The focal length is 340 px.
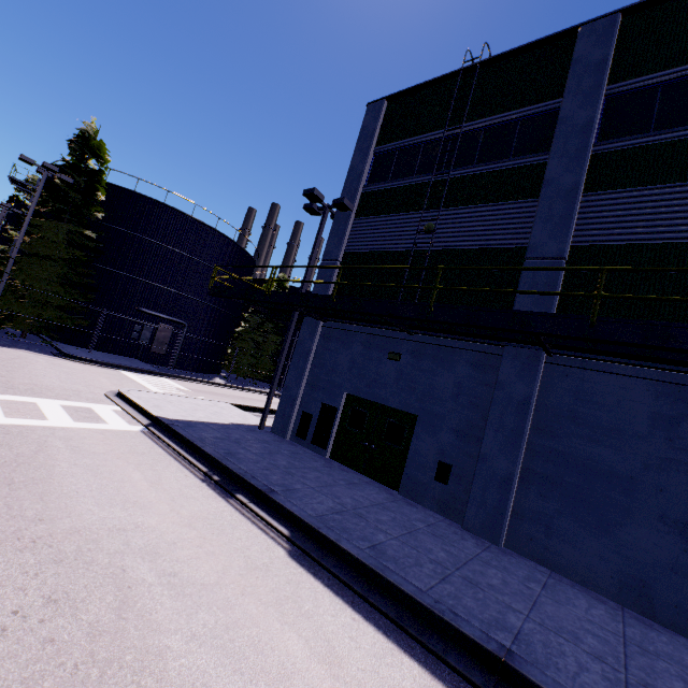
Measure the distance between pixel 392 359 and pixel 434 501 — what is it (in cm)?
443

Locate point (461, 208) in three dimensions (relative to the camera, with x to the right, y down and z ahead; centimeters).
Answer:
(392, -452, 1145)

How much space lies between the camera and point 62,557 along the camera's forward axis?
435cm

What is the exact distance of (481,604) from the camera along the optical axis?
5504mm

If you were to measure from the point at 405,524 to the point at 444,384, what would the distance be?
4.06 meters

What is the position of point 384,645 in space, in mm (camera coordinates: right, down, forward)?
(516, 3859, 4402)

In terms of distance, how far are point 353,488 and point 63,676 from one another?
7245 millimetres

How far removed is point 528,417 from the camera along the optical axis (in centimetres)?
859

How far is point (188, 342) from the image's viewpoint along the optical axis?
2908 cm

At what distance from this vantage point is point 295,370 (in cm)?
1398

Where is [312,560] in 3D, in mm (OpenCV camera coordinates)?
(-543, 3712, 5895)

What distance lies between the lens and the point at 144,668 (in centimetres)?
325

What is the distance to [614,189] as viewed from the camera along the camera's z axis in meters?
8.88

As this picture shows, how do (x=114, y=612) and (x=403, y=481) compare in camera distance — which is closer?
(x=114, y=612)

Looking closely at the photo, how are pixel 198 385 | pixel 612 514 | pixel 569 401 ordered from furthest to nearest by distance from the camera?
pixel 198 385 → pixel 569 401 → pixel 612 514

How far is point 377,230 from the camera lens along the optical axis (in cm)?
1345

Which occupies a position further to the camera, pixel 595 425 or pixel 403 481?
pixel 403 481

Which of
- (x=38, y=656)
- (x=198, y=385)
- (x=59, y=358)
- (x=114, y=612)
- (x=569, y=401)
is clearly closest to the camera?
(x=38, y=656)

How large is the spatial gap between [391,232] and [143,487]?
11.0m

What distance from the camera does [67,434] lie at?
835cm

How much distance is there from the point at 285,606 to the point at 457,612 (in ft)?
8.42

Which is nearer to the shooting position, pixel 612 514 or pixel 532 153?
pixel 612 514

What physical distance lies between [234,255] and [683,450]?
104 feet
